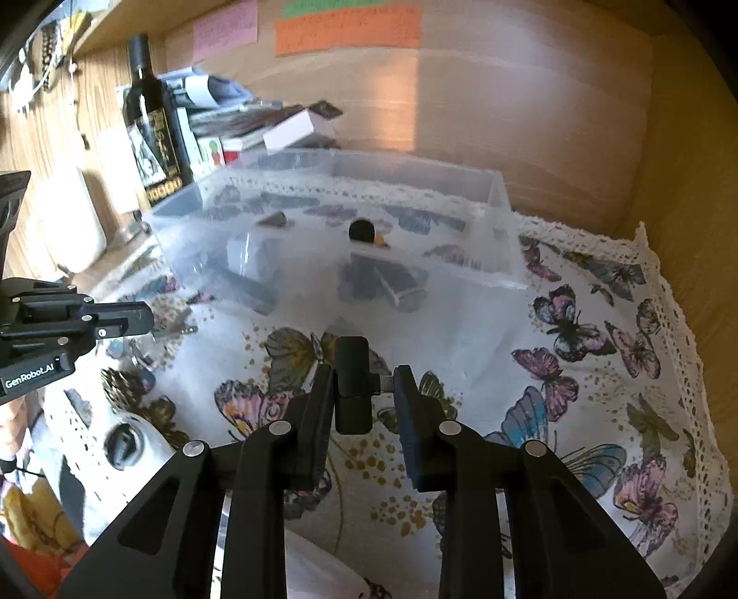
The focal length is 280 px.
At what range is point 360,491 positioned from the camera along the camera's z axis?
11.2cm

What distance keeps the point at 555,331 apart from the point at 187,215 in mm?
313

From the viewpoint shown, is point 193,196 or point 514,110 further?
point 514,110

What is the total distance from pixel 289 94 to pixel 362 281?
0.363 m

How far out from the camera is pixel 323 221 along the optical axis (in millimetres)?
282

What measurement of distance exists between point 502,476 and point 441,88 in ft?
1.236

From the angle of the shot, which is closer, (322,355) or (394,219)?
(322,355)

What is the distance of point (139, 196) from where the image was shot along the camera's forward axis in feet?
1.017

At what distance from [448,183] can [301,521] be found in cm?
26.7

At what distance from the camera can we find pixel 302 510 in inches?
4.11

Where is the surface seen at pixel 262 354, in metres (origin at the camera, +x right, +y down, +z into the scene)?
(-0.062, 0.030, 0.168)

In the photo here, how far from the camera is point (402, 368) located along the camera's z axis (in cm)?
10.9

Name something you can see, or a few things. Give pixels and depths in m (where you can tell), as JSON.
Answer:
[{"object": "clear plastic bin", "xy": [503, 231]}, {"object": "dark wine bottle", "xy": [152, 138], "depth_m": 0.226}, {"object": "butterfly-print cloth", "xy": [577, 369], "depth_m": 0.152}, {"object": "plug", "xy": [352, 378], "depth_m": 0.118}]

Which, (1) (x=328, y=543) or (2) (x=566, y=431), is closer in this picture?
(1) (x=328, y=543)

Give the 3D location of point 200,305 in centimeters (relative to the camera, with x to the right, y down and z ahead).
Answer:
(-12.6, -0.1, 19.8)

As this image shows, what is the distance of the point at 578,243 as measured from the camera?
0.250 metres

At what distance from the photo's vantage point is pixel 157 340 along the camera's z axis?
0.175m

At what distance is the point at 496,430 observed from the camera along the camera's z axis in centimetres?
13.0
